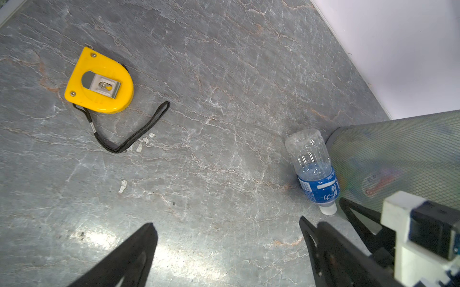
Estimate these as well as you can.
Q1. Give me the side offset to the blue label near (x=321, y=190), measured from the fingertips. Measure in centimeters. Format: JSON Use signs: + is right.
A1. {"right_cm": 15.9}

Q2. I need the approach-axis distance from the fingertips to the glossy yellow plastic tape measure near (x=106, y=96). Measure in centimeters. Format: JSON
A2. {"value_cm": 11.5}

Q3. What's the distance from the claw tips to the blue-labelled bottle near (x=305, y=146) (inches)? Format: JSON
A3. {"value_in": 8.7}

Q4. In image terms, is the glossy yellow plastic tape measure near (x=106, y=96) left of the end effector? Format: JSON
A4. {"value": true}

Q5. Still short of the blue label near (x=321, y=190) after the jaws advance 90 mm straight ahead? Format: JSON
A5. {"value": true}

